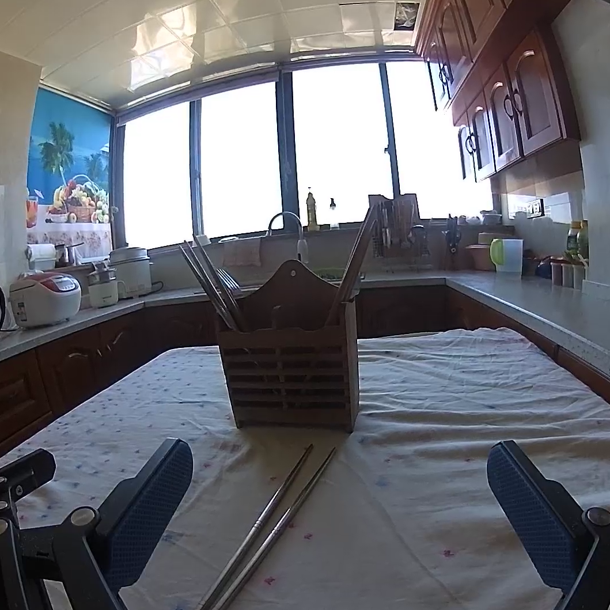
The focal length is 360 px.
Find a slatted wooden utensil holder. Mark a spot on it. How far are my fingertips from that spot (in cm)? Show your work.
Where the fingertips would meet: at (340, 436), depth ≈ 12.9 cm
Slatted wooden utensil holder: at (293, 368), depth ≈ 36.9 cm
Forward = object depth - fingertip depth = 36.9 - 12.9 = 24.0 cm
Right of the fingertips ≈ -4.7 cm
Down from the fingertips ≈ -0.5 cm
Distance = √(forward² + right² + down²) = √(24.0² + (-4.7)² + (-0.5)²) = 24.5 cm
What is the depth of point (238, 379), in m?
0.386
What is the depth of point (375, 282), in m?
1.448
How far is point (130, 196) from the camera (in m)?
2.141
